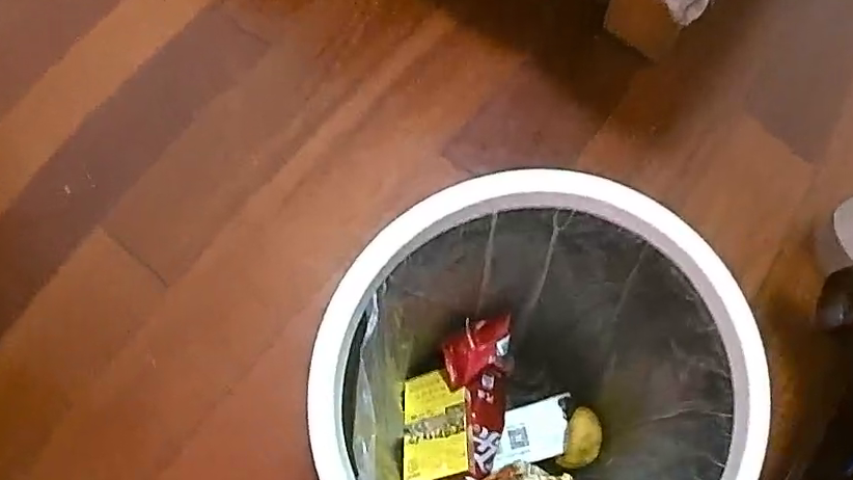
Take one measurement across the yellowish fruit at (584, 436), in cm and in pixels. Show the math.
Actual size ≈ 4.9 cm
Opposite edges: (573, 470), (593, 411)
Size in the image = sqrt((593 - 573)^2 + (470 - 411)^2) = 62 px
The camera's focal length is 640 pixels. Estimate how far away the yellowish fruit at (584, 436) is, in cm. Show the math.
Depth = focal length * actual size / size in the image = 640 * 4.9 / 62 = 50.6 cm
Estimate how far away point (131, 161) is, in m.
0.644
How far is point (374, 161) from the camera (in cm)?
63.5
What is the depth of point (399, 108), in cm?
65.2
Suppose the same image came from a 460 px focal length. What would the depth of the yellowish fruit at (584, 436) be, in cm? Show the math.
Depth = focal length * actual size / size in the image = 460 * 4.9 / 62 = 36.4 cm
